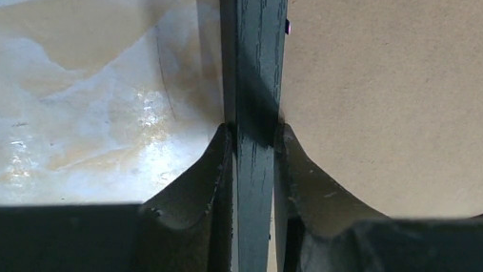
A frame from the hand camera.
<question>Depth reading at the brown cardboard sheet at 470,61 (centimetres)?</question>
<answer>16.8 centimeters</answer>
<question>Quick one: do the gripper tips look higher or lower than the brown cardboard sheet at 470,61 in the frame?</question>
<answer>lower</answer>
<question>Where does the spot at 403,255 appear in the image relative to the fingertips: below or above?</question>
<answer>below</answer>
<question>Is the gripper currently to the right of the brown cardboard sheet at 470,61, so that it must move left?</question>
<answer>no</answer>
